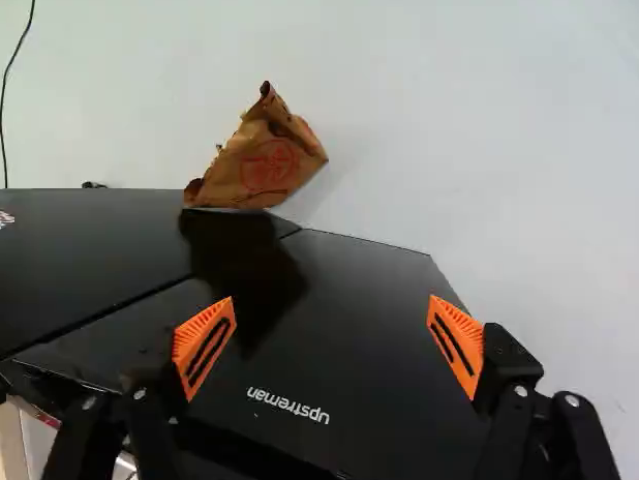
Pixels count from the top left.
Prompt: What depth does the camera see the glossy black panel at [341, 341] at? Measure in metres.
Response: About 0.29 metres.

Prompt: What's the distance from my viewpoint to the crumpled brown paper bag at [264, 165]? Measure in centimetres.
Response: It's roughly 75 centimetres from the lens.

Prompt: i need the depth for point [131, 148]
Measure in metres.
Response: About 1.12 metres from the camera.

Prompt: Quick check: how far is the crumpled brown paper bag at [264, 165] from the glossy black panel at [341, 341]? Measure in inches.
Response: It comes to 24 inches.

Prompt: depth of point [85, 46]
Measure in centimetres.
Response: Estimated at 110 centimetres.

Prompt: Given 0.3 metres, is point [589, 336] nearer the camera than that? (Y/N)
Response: N

